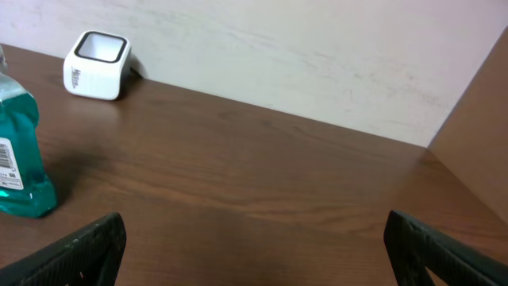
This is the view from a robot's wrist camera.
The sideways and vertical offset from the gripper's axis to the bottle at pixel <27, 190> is 197 millimeters left and 60 millimeters down.
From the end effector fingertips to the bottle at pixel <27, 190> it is 234 millimeters.
